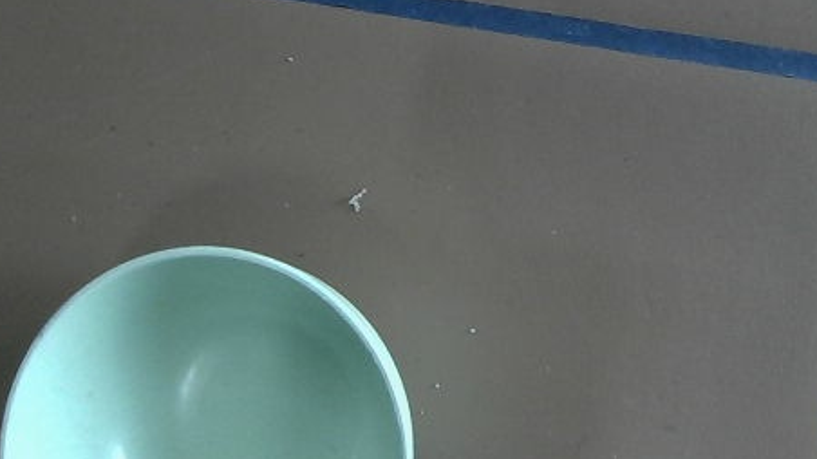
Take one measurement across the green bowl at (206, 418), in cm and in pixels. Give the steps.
Real span ≈ 12.8 cm
Opposite edges: (6, 416), (409, 416)
Span in the image = 409 - 6 = 403 px
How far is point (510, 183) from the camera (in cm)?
31.0
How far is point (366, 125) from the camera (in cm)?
31.6
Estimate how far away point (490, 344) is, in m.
0.308
